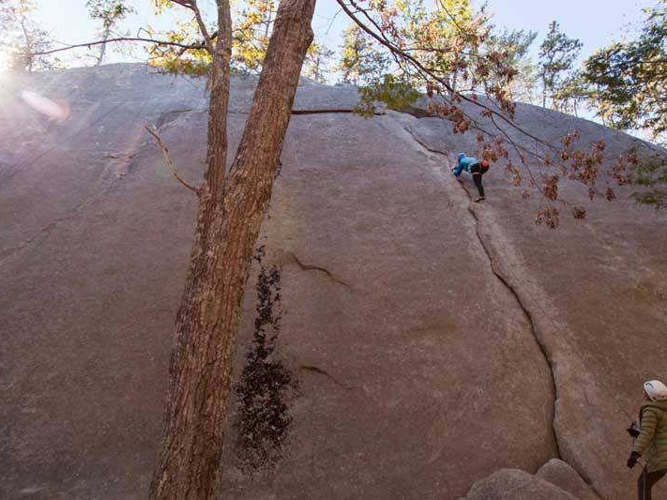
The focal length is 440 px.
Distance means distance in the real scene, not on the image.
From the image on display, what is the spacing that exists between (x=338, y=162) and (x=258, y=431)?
5288 mm

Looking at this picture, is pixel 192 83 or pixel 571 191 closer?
pixel 571 191

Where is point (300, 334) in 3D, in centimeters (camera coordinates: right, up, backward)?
(-42, -107, -553)

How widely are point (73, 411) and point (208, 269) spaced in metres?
3.24

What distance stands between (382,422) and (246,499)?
5.19 feet

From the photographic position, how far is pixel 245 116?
31.9ft

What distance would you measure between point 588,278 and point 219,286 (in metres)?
5.72

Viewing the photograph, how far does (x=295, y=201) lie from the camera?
7.47 meters

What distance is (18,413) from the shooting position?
4.67 meters

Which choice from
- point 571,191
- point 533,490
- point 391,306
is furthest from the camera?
point 571,191

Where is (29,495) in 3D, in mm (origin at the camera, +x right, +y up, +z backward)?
(-2855, -2309, -4062)

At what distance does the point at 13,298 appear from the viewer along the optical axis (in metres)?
5.66

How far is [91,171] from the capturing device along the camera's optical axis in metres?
7.80

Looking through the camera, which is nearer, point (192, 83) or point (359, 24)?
point (359, 24)

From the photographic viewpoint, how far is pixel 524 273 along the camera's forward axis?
21.1 ft

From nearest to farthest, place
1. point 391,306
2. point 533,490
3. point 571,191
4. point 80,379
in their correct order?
point 533,490
point 80,379
point 391,306
point 571,191

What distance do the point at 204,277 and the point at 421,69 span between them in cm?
343

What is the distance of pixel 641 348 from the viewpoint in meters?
5.55

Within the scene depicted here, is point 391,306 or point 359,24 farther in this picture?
point 391,306

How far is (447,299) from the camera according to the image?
19.6 feet

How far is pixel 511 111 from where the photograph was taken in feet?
14.4

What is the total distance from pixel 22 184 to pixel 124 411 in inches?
196

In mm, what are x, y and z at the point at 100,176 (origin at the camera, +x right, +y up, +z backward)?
(-4117, 1294, -7670)
